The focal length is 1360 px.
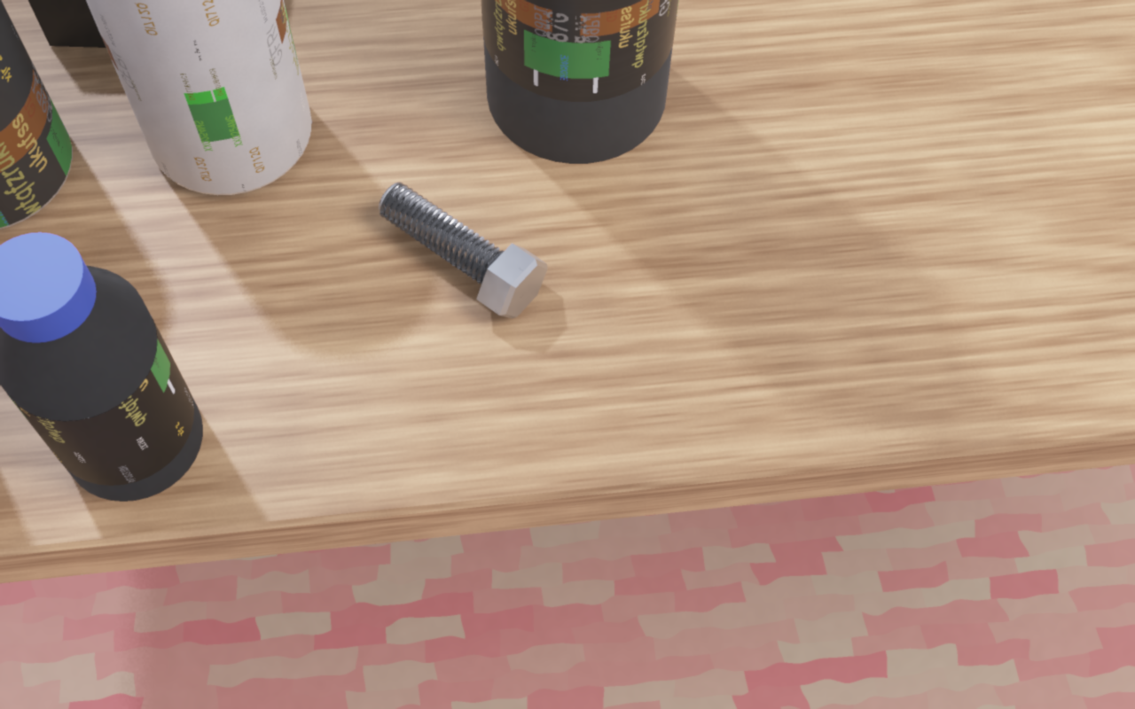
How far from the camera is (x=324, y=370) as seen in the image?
0.51 metres

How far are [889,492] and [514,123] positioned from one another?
89.8 centimetres

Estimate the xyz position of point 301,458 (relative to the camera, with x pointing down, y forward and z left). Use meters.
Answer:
(0.038, 0.490, 0.096)

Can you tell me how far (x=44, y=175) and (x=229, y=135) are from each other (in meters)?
0.08

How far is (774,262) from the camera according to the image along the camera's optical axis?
53.3cm

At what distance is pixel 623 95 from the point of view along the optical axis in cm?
52.2

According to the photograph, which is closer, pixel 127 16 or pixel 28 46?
pixel 127 16

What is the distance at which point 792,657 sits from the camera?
126.4cm

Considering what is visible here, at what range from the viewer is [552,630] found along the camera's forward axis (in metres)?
1.27

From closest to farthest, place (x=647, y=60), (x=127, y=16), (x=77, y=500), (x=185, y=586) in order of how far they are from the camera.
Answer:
(x=127, y=16) → (x=77, y=500) → (x=647, y=60) → (x=185, y=586)

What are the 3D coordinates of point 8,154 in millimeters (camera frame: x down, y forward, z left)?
(-74, 503, 207)

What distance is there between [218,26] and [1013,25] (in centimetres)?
34.2

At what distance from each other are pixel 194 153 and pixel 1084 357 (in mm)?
347

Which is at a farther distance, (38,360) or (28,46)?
(28,46)

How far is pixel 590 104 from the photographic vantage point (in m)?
0.52

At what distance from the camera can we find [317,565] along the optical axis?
1.30 meters

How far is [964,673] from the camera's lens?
4.131 feet
